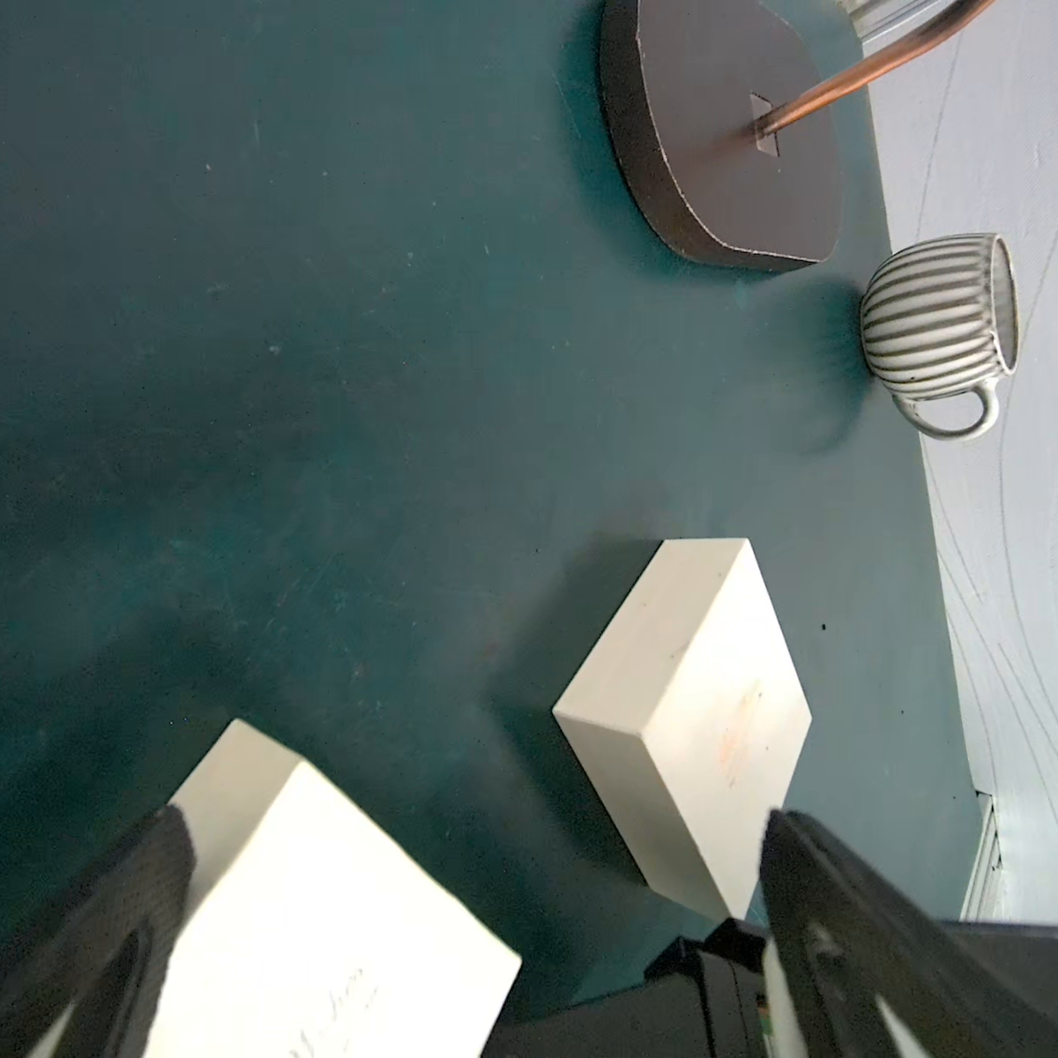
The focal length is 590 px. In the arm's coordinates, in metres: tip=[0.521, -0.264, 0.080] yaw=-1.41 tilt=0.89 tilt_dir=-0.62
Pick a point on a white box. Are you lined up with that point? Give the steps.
White box: at (319, 915)
Spot straight below the gripper: (310, 765)
Error right in the picture ≈ -0.014 m
Error up in the picture ≈ -0.015 m
Picture right, in the arm's axes = (cos(yaw), sin(yaw)) = (cos(-1.41), sin(-1.41)) = (0.160, -0.987)
Picture up, in the arm's axes = (-sin(yaw), cos(yaw)) = (0.987, 0.160)
Move = error right × picture right + error up × picture up = -0.014 × (0.160, -0.987) + (-0.015) × (0.987, 0.160) = (-0.017, 0.011) m
Target = tip + move = (0.521, -0.264) + (-0.017, 0.011) = (0.504, -0.253) m
Length of the move = √((-0.017)² + 0.011²) = 0.02025 m
Lined up (within 0.02 m)? 0.02025 ≥ 0.02, so no
